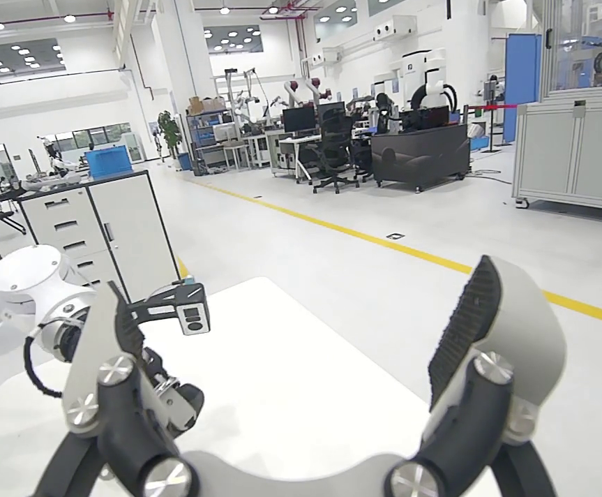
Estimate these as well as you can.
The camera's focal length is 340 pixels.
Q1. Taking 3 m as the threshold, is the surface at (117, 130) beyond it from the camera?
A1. yes

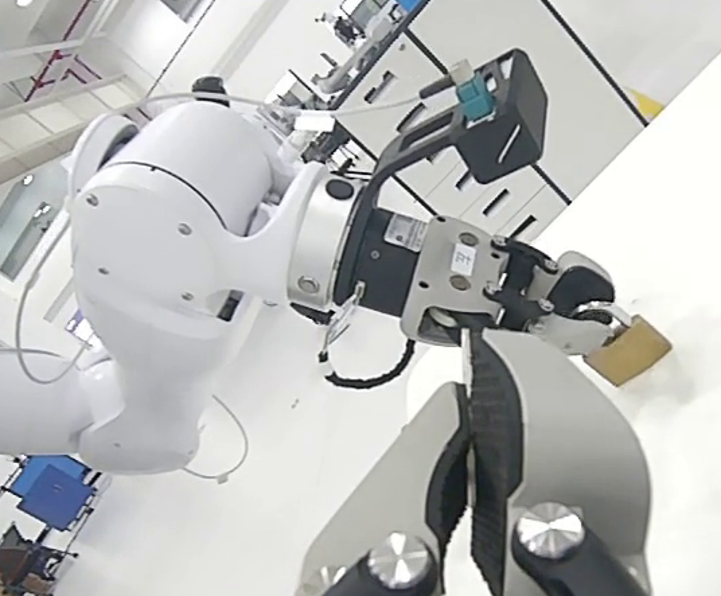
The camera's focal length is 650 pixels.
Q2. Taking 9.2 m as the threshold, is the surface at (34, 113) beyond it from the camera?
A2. no

